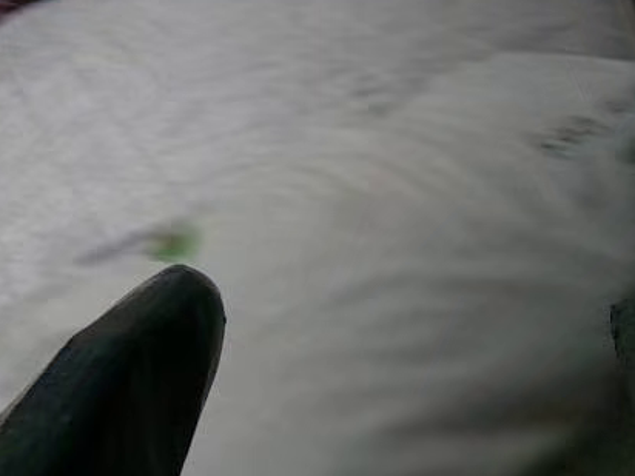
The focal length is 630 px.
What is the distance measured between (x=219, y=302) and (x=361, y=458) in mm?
227

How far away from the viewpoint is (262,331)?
34.8cm

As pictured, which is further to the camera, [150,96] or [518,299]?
[150,96]

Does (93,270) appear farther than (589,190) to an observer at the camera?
Yes

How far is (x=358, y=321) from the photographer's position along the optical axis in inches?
13.53

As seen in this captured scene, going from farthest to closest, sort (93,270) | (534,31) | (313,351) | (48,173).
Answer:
(534,31) → (48,173) → (93,270) → (313,351)

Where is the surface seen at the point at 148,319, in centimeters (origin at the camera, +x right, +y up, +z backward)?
(-2.1, -1.0, -8.1)

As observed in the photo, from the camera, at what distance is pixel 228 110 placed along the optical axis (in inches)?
35.61

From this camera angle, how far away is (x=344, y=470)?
30.1cm

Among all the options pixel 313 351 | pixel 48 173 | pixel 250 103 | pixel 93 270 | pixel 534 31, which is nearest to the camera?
pixel 313 351

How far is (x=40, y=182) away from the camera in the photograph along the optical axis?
2.602ft

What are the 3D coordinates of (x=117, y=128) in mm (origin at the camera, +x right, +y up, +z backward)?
(-272, 149, -892)

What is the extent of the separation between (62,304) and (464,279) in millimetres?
273

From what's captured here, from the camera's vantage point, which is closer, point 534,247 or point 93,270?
point 534,247

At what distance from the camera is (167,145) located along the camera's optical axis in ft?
2.751

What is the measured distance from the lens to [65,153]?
0.849m

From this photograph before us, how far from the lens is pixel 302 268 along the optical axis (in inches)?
14.55

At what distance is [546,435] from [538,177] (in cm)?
16.5

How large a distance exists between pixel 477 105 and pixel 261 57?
2.119 feet

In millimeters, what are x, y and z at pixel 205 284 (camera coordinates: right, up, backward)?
(-17, -7, -98)

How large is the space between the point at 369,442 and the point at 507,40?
0.863 meters

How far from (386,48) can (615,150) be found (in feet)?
2.170

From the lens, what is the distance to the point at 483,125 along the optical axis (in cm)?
44.3
